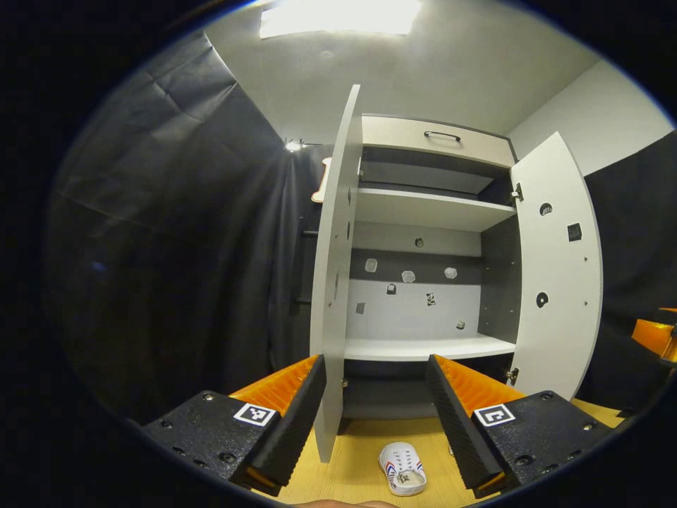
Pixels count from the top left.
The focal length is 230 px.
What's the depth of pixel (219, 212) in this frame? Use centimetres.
75.4 cm
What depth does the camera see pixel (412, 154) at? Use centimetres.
58.9 cm
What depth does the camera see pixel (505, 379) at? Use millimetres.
387 mm
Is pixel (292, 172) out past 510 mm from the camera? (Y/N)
Y
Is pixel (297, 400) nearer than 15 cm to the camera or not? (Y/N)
Y
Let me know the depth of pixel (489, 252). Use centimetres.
67.5 cm
